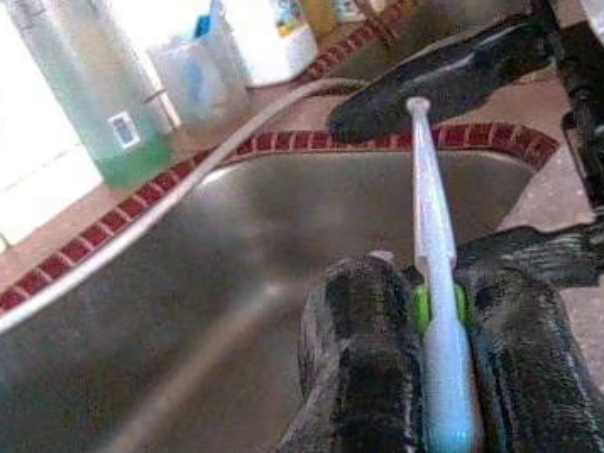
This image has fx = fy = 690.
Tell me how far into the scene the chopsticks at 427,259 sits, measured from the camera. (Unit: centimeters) Approx. 10.3 centimeters.
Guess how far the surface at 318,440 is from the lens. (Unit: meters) Approx. 0.064 meters.
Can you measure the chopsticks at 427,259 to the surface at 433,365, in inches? Approx. 1.0 inches.
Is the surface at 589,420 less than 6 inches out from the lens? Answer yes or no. Yes.
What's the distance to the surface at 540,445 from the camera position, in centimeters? Approx. 6.0 centimeters.
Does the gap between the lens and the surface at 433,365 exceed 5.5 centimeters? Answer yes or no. Yes.
